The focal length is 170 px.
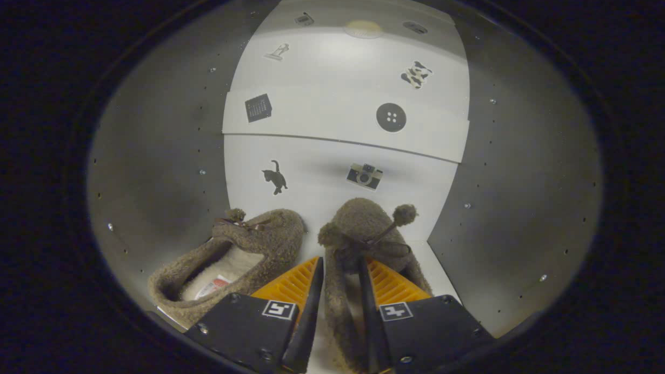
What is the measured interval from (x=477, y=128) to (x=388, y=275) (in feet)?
0.752

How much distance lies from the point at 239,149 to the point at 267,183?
0.069 meters

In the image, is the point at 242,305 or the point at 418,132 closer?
the point at 242,305

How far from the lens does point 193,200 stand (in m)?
0.166

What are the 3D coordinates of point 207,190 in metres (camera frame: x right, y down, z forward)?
(-0.173, 0.005, 0.193)

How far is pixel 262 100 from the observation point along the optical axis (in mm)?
187

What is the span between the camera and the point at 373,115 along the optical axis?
18.9cm

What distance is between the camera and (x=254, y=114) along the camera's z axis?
7.67 inches

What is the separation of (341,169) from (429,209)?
0.150 meters

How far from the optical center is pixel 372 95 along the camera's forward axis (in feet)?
0.586

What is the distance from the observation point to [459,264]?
0.513 feet

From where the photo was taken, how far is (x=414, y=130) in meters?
0.191

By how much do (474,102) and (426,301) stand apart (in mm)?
269

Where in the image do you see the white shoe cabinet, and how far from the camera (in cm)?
(337, 117), 19.3 cm

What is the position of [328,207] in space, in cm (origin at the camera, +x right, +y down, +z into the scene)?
(-0.5, 3.2, 24.0)

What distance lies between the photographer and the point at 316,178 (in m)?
0.225

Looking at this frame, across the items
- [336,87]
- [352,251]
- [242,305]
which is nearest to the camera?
[242,305]

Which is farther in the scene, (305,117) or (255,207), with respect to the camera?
(255,207)
